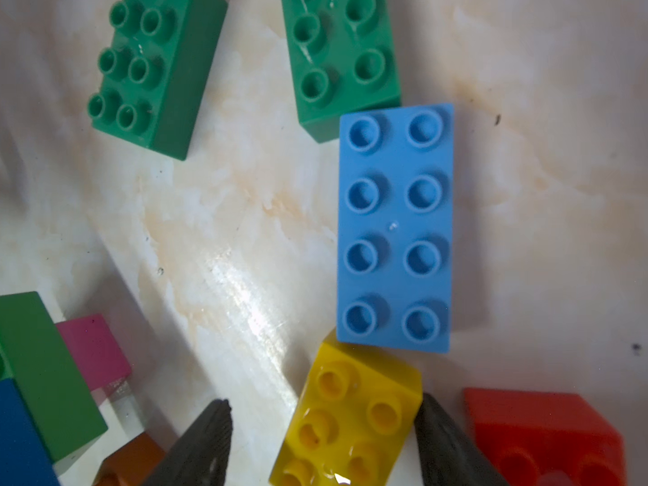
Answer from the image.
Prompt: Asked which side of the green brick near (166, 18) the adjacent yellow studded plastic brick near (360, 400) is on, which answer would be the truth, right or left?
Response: right

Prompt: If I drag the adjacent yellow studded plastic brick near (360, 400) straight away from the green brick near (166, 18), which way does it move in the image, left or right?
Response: right

